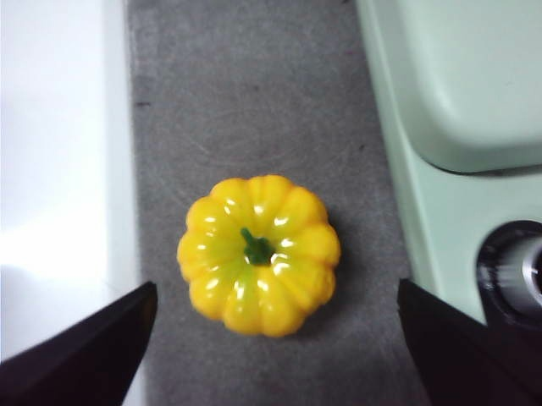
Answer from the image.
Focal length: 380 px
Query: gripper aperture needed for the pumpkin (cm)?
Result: 7.5
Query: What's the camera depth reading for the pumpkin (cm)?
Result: 16.7
